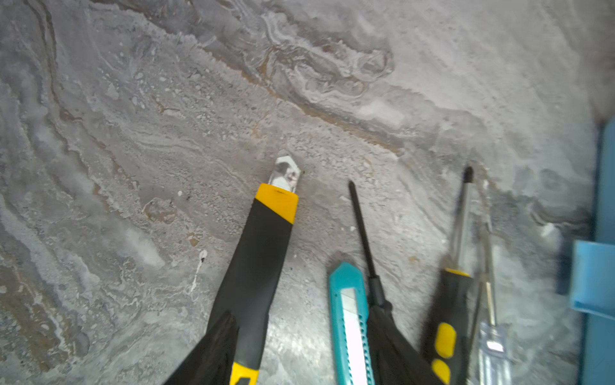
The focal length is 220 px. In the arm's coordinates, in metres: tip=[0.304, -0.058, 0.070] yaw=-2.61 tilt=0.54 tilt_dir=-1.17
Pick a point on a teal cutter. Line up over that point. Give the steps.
Teal cutter: at (349, 317)
Spot straight below the gripper: (292, 280)
Error right in the image ≈ 0.038 m
Error up in the image ≈ -0.021 m
Image right, in the arm's axes = (cos(yaw), sin(yaw)) = (cos(-2.61), sin(-2.61)) = (-0.862, -0.507)
Image up, in the arm's axes = (-sin(yaw), cos(yaw)) = (0.507, -0.862)
Move = error right × image right + error up × image up = 0.038 × (-0.862, -0.507) + (-0.021) × (0.507, -0.862) = (-0.043, -0.001) m
Goal = tip + move = (0.304, -0.058) + (-0.043, -0.001) = (0.261, -0.059) m
Length of the move = √((-0.043)² + (-0.001)²) = 0.043 m
Already lined up (within 0.02 m)? 0.043 ≥ 0.02, so no
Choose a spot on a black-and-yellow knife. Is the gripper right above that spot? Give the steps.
Black-and-yellow knife: at (256, 266)
Spot straight below the gripper: (292, 280)
Error right in the image ≈ -0.024 m
Error up in the image ≈ 0.013 m
Image right, in the arm's axes = (cos(yaw), sin(yaw)) = (cos(-2.61), sin(-2.61)) = (-0.862, -0.507)
Image up, in the arm's axes = (-sin(yaw), cos(yaw)) = (0.507, -0.862)
Move = error right × image right + error up × image up = -0.024 × (-0.862, -0.507) + 0.013 × (0.507, -0.862) = (0.027, 0.001) m
Goal = tip + move = (0.304, -0.058) + (0.027, 0.001) = (0.331, -0.057) m
Length of the move = √(0.027² + 0.001²) = 0.027 m
Lined up (within 0.02 m)? 0.027 ≥ 0.02, so no
